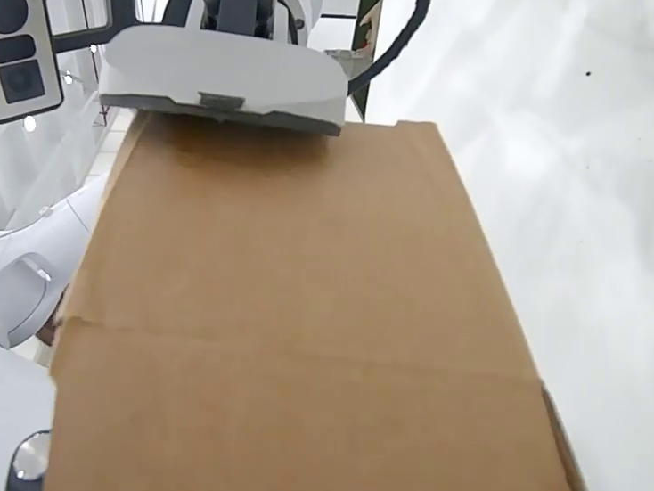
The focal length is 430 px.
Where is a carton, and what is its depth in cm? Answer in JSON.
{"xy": [306, 429], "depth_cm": 5.9}
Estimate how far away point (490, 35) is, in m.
0.332
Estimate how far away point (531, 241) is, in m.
0.298
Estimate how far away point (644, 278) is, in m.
0.209
